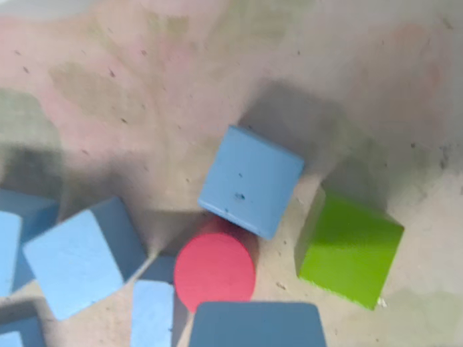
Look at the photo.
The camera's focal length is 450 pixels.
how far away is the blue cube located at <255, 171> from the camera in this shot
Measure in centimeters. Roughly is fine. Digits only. 16
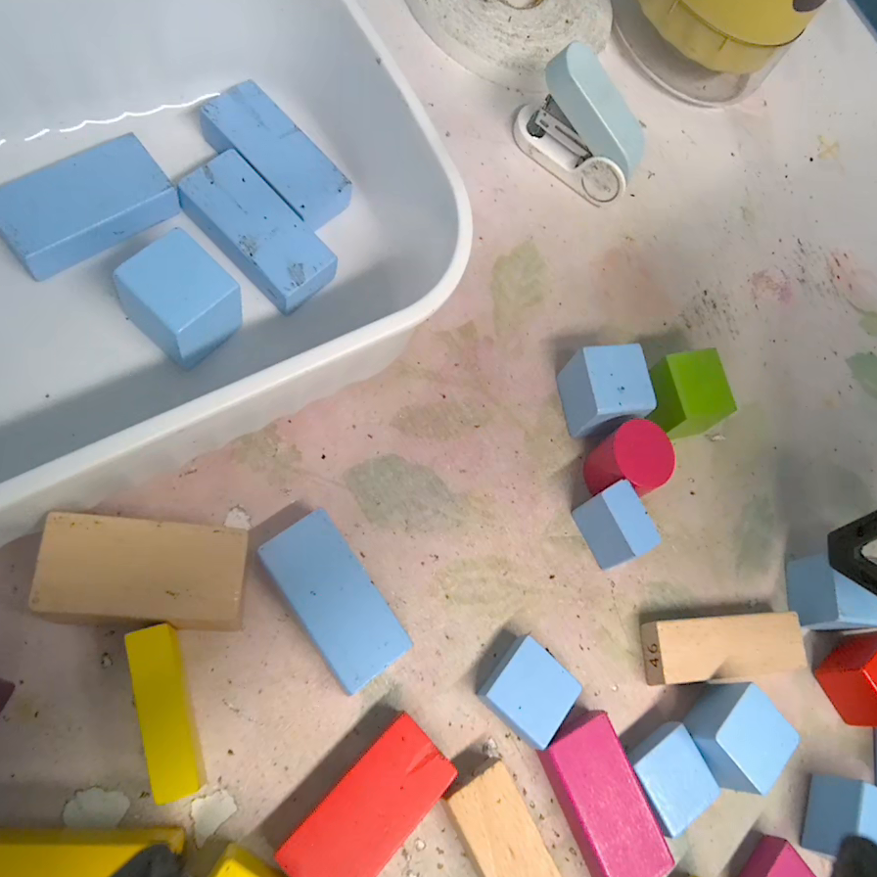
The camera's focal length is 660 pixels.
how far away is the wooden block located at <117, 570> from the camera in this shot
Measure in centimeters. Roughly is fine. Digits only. 21
